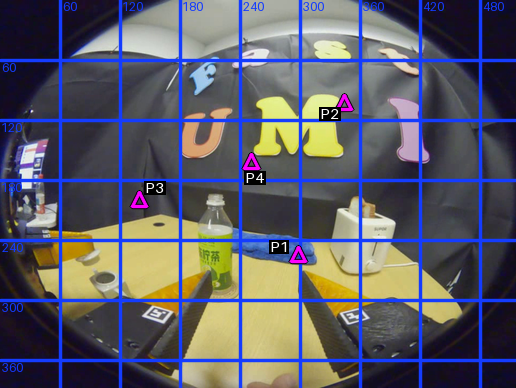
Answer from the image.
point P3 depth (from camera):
96.6 cm.
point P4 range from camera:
70.6 cm.
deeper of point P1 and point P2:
Point P2.
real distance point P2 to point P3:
131.1 cm.
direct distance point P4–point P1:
45.1 cm.
